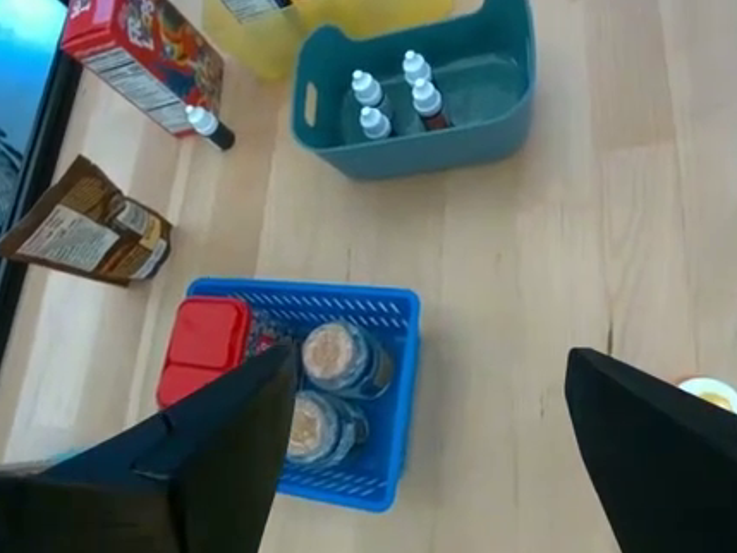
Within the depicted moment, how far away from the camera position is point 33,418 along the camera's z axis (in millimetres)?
443

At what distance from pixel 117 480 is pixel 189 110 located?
407 mm

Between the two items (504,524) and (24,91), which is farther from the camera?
(24,91)

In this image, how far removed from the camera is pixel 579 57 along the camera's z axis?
1.210 ft

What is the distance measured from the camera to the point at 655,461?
0.076 m

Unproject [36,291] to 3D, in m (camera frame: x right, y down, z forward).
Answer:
(-0.289, 0.013, 0.486)

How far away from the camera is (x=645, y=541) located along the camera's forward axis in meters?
0.079

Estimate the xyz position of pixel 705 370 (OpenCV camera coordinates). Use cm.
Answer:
(17.7, 4.9, 28.7)

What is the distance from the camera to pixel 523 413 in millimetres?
313

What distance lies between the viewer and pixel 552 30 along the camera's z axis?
1.257 feet

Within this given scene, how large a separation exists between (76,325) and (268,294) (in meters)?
0.216

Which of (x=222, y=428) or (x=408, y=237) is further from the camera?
(x=408, y=237)

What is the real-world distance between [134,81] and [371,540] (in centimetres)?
35.5

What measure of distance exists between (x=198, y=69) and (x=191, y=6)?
4.93 inches

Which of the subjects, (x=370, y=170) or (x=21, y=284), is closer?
(x=370, y=170)

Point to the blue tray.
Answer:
(313, 390)

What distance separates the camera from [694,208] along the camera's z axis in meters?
0.313

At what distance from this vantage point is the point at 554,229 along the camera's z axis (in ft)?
1.114
